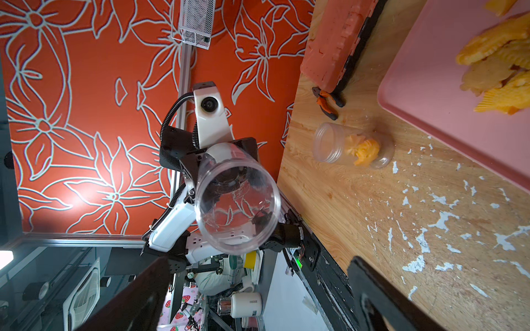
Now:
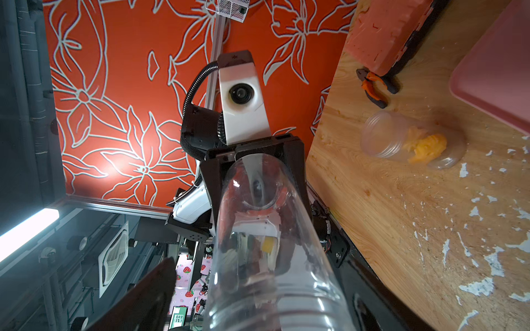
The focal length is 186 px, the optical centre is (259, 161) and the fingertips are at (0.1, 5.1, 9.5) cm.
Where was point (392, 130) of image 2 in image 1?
[333, 138]
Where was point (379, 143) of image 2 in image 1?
[326, 150]
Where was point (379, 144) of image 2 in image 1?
[325, 151]
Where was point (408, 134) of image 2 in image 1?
[348, 140]
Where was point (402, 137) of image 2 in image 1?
[341, 144]
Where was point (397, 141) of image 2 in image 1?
[338, 147]
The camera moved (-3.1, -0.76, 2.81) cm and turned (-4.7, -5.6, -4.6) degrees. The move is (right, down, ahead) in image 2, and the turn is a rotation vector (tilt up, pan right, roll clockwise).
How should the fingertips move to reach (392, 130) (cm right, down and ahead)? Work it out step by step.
Match in image 1: (333, 138)
Lens distortion: small
Without the rotation = (333, 138) rotated by (4.7, 5.6, 4.6) degrees = (358, 128)
Disparity in x = 358 − 392 = -34 px
Pixels from centre = 358 − 259 = 99 px
Depth = (focal length × move right − pixels from centre × move ahead) / disparity = (186 × (-3.1) − 99 × 2.81) / (-34) = (-576.6 − 278.19) / (-34) = -854.79 / (-34) = 25.1 cm
Right of the camera ≈ 18.1 cm
Down from the camera ≈ -3.9 cm
Offset = (right, down, depth) − fingertips = (18.1, -3.9, 25.1) − (0.1, 5.1, 9.5) = (18.0, -9.0, 15.6) cm
Would the fingertips close on that exact spot? no
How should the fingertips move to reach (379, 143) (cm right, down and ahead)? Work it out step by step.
Match in image 1: (326, 150)
Lens distortion: small
Without the rotation = (326, 150) rotated by (4.7, 5.6, 4.6) degrees = (349, 140)
Disparity in x = 349 − 379 = -30 px
Pixels from centre = 349 − 259 = 90 px
Depth = (focal length × move right − pixels from centre × move ahead) / disparity = (186 × (-3.1) − 90 × 2.81) / (-30) = (-576.6 − 252.9) / (-30) = -829.5 / (-30) = 27.6 cm
Right of the camera ≈ 17.8 cm
Down from the camera ≈ -2.5 cm
Offset = (right, down, depth) − fingertips = (17.8, -2.5, 27.6) − (0.1, 5.1, 9.5) = (17.7, -7.6, 18.1) cm
Would the fingertips close on that exact spot? no
